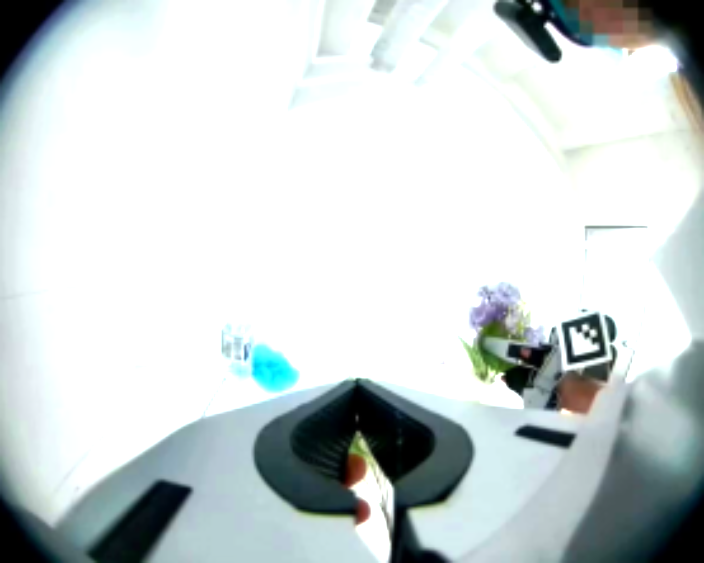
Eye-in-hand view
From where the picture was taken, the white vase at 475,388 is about 22.7 centimeters away.
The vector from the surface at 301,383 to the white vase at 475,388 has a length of 42.2 centimeters.
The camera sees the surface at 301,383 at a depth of 44.8 centimeters.
